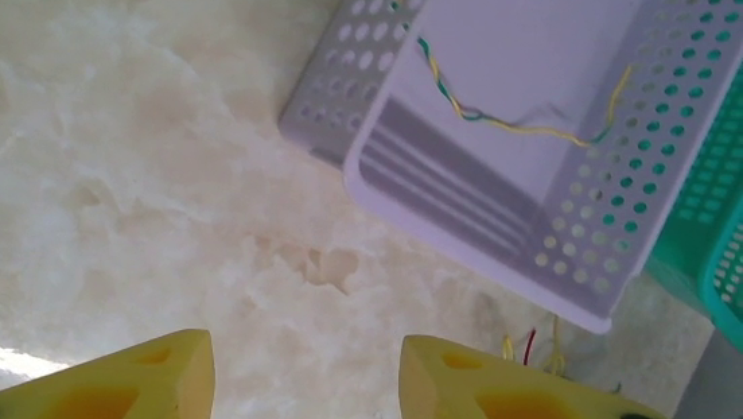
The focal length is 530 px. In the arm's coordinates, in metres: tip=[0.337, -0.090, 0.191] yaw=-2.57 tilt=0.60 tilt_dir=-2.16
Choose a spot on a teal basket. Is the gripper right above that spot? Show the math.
Teal basket: at (696, 260)
Going straight down, the gripper lands at: (99, 164)
Gap right in the image ~ 0.351 m
Gap up in the image ~ -0.086 m
Image right, in the arm's axes = (cos(yaw), sin(yaw)) = (cos(-2.57), sin(-2.57)) = (-0.841, -0.541)
Image up, in the arm's axes = (-sin(yaw), cos(yaw)) = (0.541, -0.841)
Move = gap right * image right + gap up * image up = 0.351 * (-0.841, -0.541) + (-0.086) * (0.541, -0.841) = (-0.342, -0.118) m
Target = tip + move = (0.337, -0.090) + (-0.342, -0.118) = (-0.005, -0.208) m
Distance to move = sqrt((-0.342)**2 + (-0.118)**2) = 0.362 m
Lined up (within 0.02 m)? 0.362 >= 0.02, so no
